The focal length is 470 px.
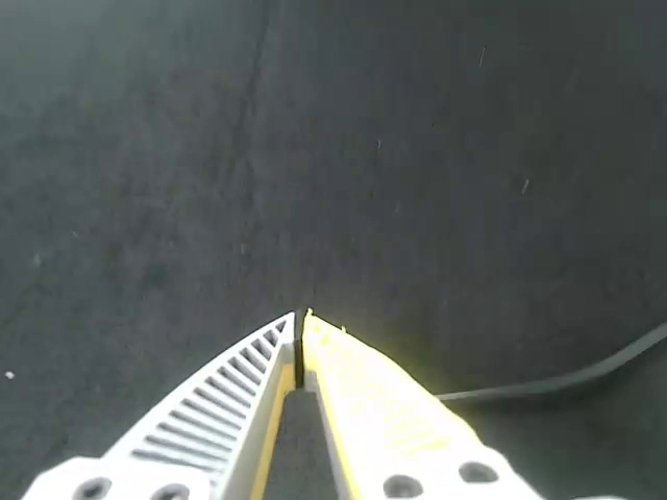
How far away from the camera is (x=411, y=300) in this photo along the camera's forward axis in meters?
0.198

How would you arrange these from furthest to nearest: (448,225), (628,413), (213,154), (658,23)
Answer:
(658,23) > (213,154) > (448,225) > (628,413)

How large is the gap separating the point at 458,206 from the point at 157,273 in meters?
0.138

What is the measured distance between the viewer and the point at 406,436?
0.083 m

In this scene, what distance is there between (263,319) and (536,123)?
0.164 m

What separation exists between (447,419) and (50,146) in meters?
0.236

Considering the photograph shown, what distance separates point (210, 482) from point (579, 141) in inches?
9.02

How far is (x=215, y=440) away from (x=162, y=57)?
0.779 feet

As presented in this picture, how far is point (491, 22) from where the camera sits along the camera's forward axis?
0.268 m

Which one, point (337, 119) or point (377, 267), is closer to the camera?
point (377, 267)

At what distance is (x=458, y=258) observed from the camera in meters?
0.206

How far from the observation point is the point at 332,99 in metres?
0.246

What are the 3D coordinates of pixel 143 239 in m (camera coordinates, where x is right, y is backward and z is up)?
(-0.081, -0.215, 0.002)

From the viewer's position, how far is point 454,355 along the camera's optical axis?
0.616ft

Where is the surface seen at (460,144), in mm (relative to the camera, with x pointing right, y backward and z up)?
(67, -232, 49)

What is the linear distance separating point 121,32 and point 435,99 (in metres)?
0.182

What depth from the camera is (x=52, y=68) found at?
0.264 metres

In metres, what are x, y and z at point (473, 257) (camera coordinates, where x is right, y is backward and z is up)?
(0.065, -0.206, -0.006)

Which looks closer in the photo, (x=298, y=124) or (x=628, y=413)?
(x=628, y=413)

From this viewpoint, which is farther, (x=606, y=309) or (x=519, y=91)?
(x=519, y=91)

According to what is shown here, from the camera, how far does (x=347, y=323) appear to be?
0.195 meters

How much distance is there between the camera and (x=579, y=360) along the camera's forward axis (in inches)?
7.29

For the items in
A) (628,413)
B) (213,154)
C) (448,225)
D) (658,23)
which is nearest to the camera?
(628,413)
